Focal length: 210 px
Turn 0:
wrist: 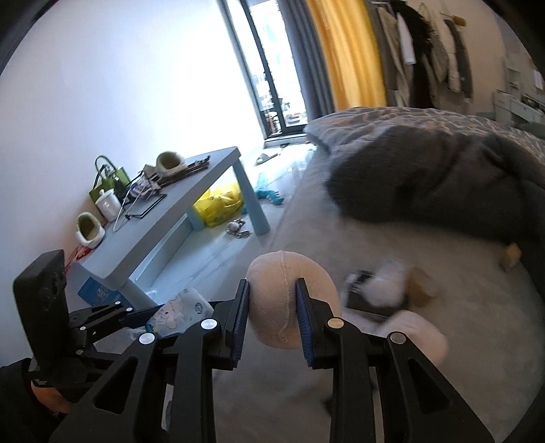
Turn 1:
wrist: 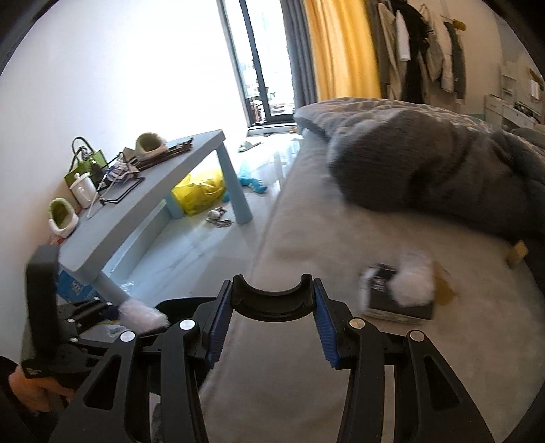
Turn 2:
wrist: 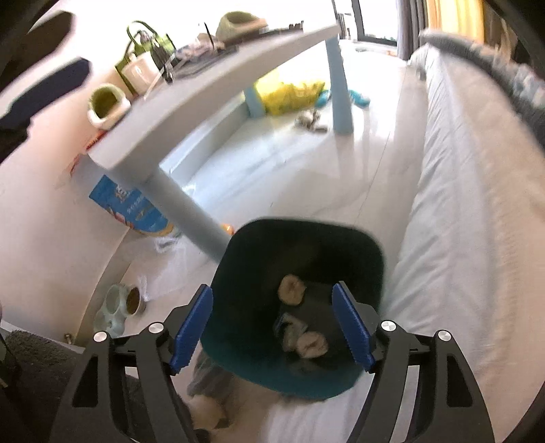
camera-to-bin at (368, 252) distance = 26.1 centimetres
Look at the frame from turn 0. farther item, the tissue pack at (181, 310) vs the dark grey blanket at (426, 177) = the dark grey blanket
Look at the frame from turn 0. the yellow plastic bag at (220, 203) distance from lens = 120.8 centimetres
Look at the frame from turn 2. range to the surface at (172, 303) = 59.6 centimetres
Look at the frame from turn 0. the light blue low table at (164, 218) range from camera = 51.7 centimetres
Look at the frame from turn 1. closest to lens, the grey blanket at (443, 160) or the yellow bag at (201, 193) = the grey blanket
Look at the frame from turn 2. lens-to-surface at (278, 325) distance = 46.8 centimetres
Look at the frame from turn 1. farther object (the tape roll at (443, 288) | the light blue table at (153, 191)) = the light blue table
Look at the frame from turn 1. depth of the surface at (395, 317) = 14.7 centimetres
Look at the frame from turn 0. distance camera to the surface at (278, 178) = 152.3 centimetres
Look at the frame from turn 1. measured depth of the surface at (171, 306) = 41.7 centimetres
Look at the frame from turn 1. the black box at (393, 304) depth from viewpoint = 14.7 centimetres
